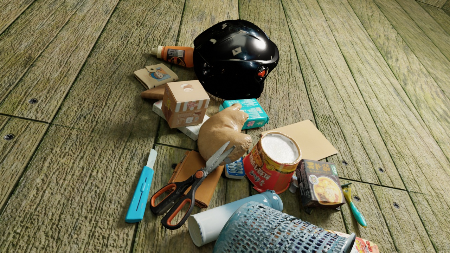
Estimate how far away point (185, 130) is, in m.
0.889
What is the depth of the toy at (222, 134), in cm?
82.6
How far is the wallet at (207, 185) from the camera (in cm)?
76.4
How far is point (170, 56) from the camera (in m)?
1.037
